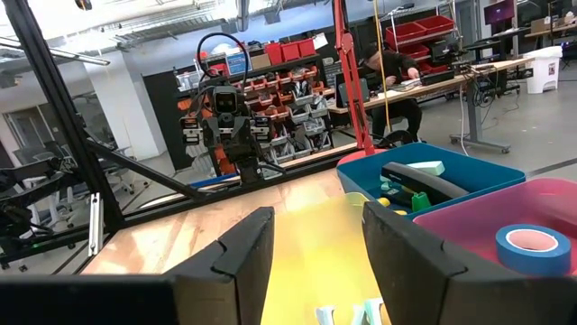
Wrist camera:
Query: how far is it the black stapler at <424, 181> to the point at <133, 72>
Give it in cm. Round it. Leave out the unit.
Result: 521
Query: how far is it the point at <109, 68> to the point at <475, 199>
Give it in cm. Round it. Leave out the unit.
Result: 542
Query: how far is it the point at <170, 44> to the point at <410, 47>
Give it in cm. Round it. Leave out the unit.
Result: 388
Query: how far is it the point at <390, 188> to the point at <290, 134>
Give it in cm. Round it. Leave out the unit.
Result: 200
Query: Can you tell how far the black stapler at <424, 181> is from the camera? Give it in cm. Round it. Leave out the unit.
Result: 45
